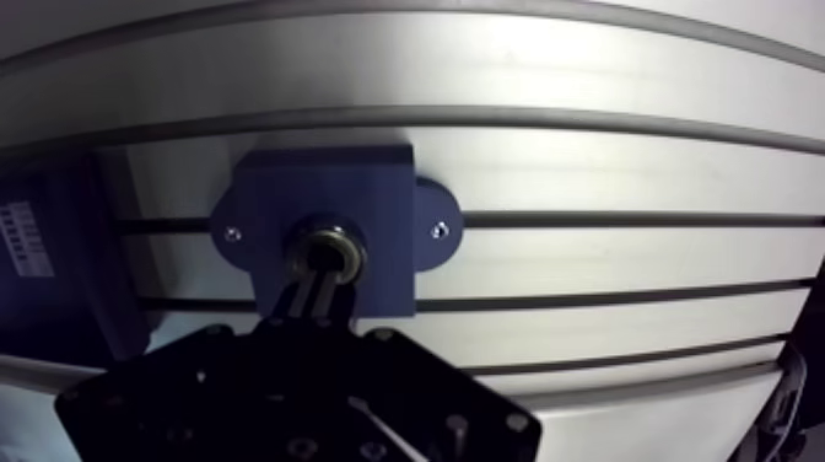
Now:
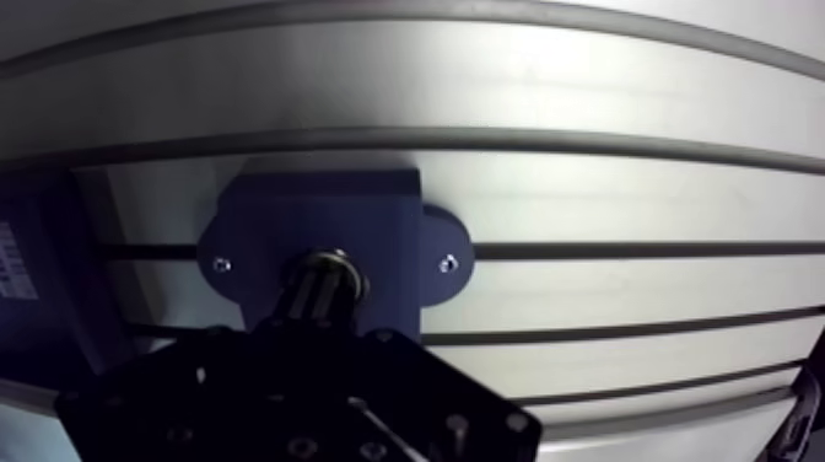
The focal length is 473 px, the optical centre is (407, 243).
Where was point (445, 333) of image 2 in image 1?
[438, 299]
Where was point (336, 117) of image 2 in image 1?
[338, 98]
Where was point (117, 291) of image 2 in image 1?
[131, 266]
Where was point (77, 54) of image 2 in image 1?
[101, 44]
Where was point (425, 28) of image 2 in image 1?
[413, 19]
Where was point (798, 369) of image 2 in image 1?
[782, 343]
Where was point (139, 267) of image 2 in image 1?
[154, 240]
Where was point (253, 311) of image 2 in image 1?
[262, 279]
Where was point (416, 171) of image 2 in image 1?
[410, 146]
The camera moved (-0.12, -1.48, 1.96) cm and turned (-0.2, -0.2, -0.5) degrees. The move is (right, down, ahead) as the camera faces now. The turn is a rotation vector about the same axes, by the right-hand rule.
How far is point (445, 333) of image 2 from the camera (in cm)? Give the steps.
Same point in image 1: (438, 299)
Lens distortion: small
Without the rotation = (438, 299) rotated by (0.2, 0.2, 0.5) degrees = (439, 298)
Disparity in y = 298 − 333 = -35 px
Pixels from centre = 298 − 243 = 55 px
Depth = (focal length × move down − pixels from centre × move ahead) / disparity = (473 × (-1.48) − 55 × 1.96) / (-35) = (-700.04 − 107.8) / (-35) = -807.84 / (-35) = 23.1 cm
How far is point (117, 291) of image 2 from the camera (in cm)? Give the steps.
Same point in image 1: (131, 266)
Lens distortion: too large to triangulate
Depth ≈ 21.3 cm
